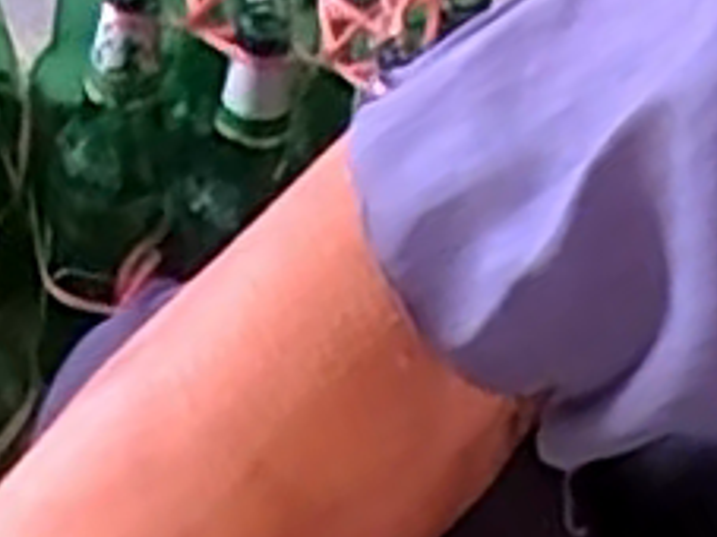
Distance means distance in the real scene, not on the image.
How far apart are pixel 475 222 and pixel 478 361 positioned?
0.029 m

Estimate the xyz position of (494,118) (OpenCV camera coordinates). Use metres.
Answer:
(0.026, -0.029, 0.343)

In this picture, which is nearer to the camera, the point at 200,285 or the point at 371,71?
the point at 200,285

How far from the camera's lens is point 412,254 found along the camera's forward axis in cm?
34.8

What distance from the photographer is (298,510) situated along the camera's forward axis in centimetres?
35.0

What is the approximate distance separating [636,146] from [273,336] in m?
0.082

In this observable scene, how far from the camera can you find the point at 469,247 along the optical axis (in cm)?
34.4

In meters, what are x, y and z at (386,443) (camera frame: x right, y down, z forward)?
(0.006, 0.035, 0.354)

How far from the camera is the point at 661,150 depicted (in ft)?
1.038

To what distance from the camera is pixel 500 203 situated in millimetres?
341

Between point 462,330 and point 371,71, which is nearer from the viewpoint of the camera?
point 462,330

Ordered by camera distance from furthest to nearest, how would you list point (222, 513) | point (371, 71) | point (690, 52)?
point (371, 71)
point (222, 513)
point (690, 52)

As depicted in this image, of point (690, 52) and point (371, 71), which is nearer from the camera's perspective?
point (690, 52)

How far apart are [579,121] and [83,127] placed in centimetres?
57.9

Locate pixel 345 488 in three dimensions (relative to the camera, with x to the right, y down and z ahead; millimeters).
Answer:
(-3, 44, 353)

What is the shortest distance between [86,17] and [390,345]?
63.1cm

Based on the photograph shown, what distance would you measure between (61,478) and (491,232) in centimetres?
9.9

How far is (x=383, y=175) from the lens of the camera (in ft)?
1.155

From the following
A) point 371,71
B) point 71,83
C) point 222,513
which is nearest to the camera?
point 222,513

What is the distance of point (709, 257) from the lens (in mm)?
312

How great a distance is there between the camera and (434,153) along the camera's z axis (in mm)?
348

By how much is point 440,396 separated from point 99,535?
0.073 metres

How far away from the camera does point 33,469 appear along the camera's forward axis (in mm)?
358
